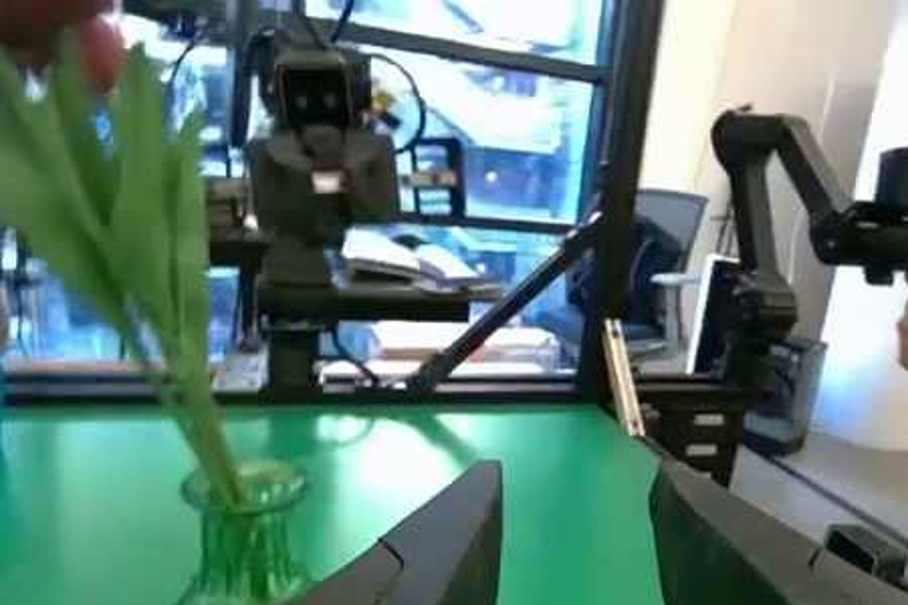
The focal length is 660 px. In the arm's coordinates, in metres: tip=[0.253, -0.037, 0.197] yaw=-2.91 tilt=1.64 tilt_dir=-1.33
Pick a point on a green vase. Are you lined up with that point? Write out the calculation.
Green vase: pixel (243, 535)
Going straight down, the gripper lands: below the image
Error right in the image ~ -0.118 m
Error up in the image ~ 0.142 m
Image right, in the arm's axes = (cos(yaw), sin(yaw)) = (cos(-2.91), sin(-2.91)) = (-0.973, -0.230)
Image up, in the arm's axes = (-sin(yaw), cos(yaw)) = (0.230, -0.973)
Move = error right * image right + error up * image up = -0.118 * (-0.973, -0.230) + 0.142 * (0.230, -0.973) = (0.147, -0.111) m
New position = tip + move = (0.253, -0.037) + (0.147, -0.111) = (0.400, -0.148) m
Distance to move = sqrt(0.147**2 + (-0.111)**2) = 0.184 m
Lined up (within 0.02 m)? 0.184 >= 0.02, so no
